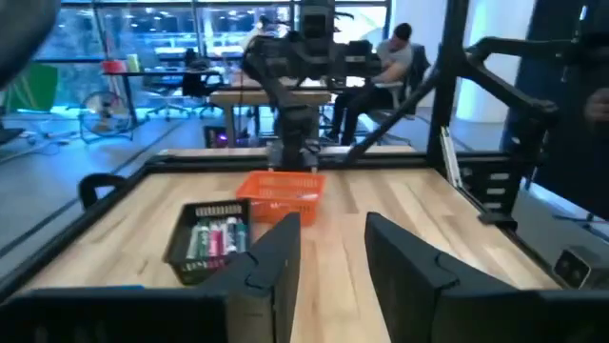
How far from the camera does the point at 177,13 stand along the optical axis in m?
4.074

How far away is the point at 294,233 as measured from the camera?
0.287 feet

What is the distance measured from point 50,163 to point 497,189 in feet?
13.779

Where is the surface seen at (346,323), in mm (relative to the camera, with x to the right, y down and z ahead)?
(47, 172, 356)

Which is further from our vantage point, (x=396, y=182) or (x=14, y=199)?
(x=14, y=199)

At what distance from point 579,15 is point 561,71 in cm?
38.1

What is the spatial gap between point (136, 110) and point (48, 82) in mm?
1093

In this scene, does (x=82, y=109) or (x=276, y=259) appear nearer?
(x=276, y=259)

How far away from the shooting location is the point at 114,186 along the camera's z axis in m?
0.668

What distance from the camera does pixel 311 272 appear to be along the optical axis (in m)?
0.438

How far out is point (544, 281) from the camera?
0.411 metres

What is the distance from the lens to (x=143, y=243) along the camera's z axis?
0.504 m

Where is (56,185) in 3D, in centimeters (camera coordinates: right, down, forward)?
(-234.0, 9.9, 285.5)

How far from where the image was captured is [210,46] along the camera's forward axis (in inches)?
167.34

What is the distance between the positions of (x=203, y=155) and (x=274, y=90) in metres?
0.293

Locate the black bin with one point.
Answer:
(211, 238)

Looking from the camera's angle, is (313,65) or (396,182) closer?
(313,65)

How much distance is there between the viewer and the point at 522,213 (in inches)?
85.82
